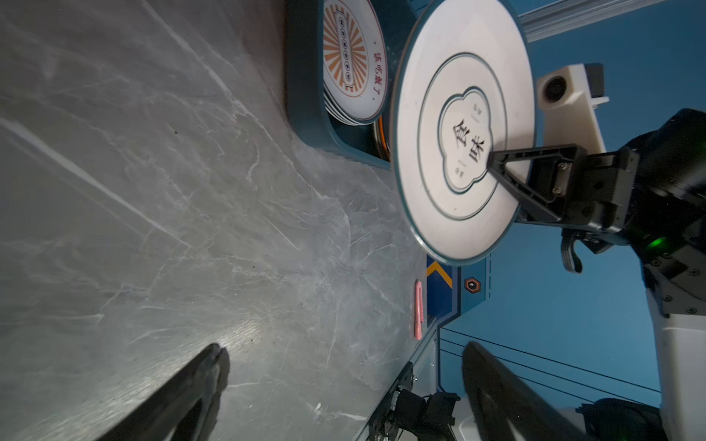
[INFO] the orange sunburst approach depth from fingertips (cm): 33.8
[INFO] Fingers up or down in cam image for the orange sunburst: up
[INFO] gripper move toward the cream plate located at x=464, y=88 (cm; positive means left and down and forward): -9.2, -8.5, +14.2
[INFO] the orange sunburst lateral displacement from the gripper axis (cm; count left as positive): -0.5
